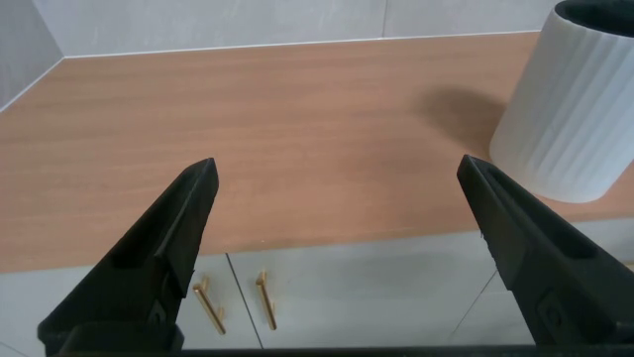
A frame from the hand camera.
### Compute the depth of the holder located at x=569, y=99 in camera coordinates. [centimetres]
About 34.3 centimetres from the camera.

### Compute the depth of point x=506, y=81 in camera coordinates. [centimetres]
About 67.2 centimetres from the camera.

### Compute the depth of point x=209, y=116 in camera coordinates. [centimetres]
About 57.3 centimetres from the camera.

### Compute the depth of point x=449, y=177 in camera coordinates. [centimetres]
About 46.0 centimetres from the camera.

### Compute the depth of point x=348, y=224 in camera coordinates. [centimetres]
About 39.8 centimetres from the camera.

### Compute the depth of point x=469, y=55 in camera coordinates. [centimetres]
About 76.1 centimetres from the camera.

